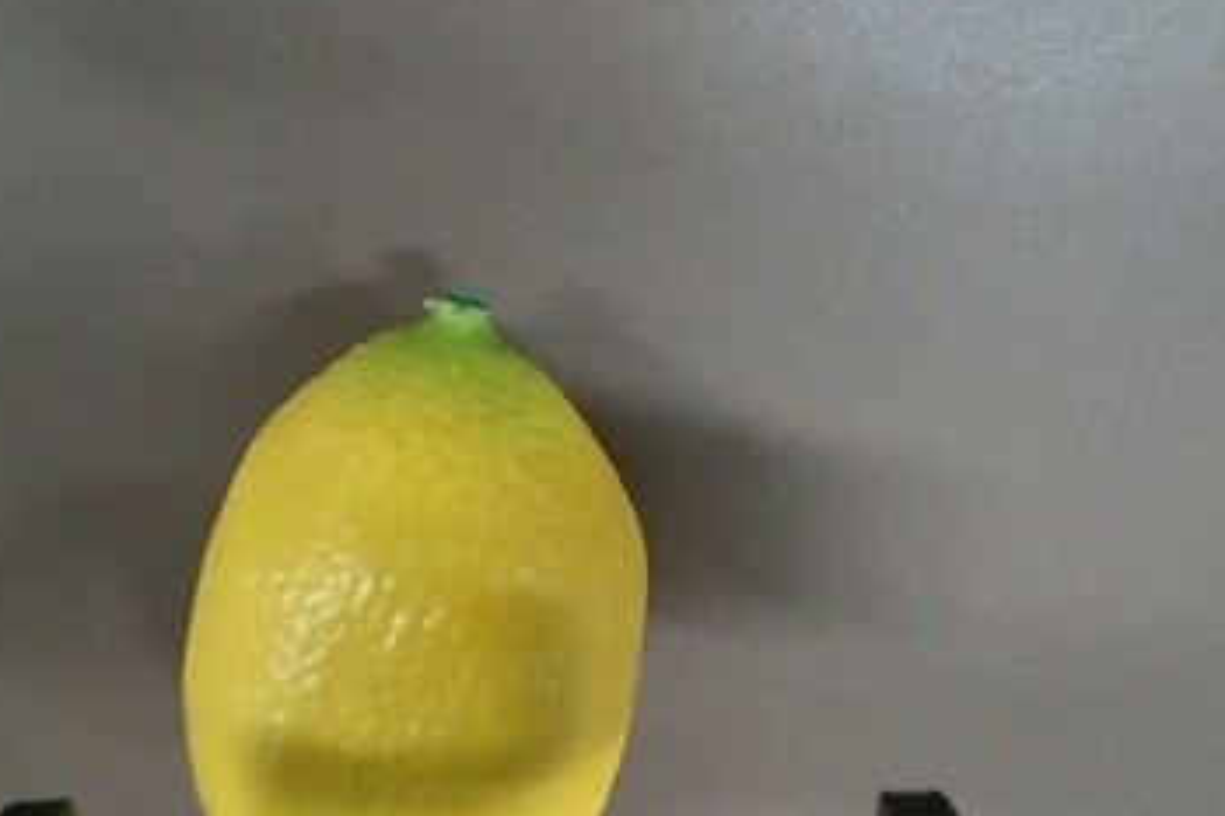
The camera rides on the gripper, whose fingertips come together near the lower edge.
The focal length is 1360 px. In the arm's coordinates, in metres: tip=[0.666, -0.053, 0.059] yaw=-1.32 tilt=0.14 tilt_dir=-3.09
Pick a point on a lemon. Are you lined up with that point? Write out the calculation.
Lemon: at (411, 663)
Going straight down, the gripper lands at: (486, 791)
Offset right in the image ≈ -0.009 m
Offset up in the image ≈ 0.018 m
Image right, in the arm's axes = (cos(yaw), sin(yaw)) = (cos(-1.32), sin(-1.32)) = (0.248, -0.969)
Image up, in the arm's axes = (-sin(yaw), cos(yaw)) = (0.969, 0.248)
Move = offset right · image right + offset up · image up = -0.009 · (0.248, -0.969) + 0.018 · (0.969, 0.248) = (0.015, 0.013) m
Goal = tip + move = (0.666, -0.053) + (0.015, 0.013) = (0.681, -0.040) m
Length of the move = √(0.015² + 0.013²) = 0.01985 m
Lined up (within 0.02 m)? 0.01985 < 0.02, so yes
